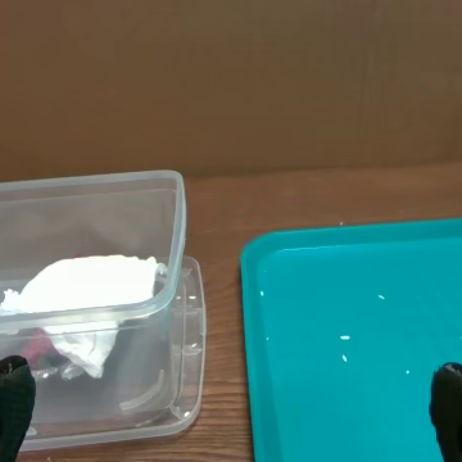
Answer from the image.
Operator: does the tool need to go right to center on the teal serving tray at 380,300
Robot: yes
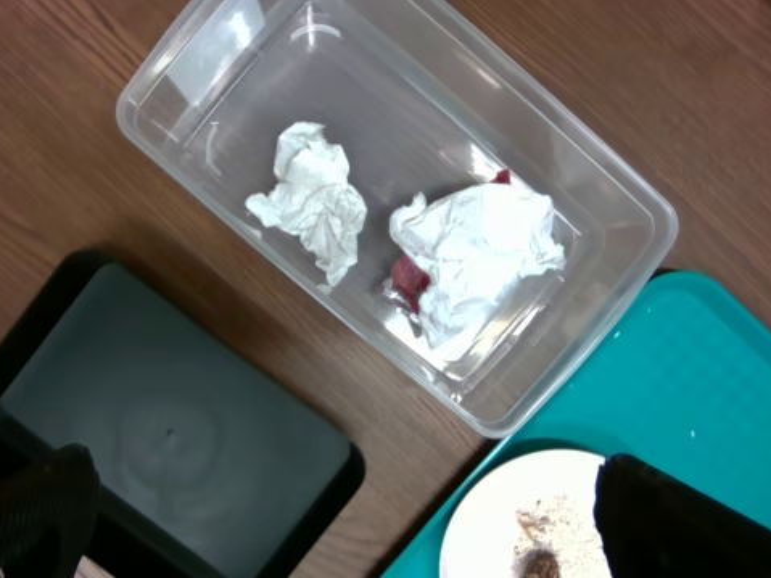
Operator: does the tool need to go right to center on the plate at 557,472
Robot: yes
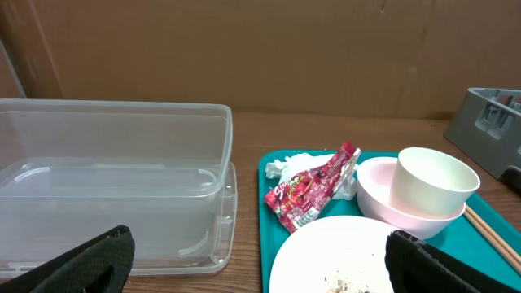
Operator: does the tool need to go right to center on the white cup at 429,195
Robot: yes
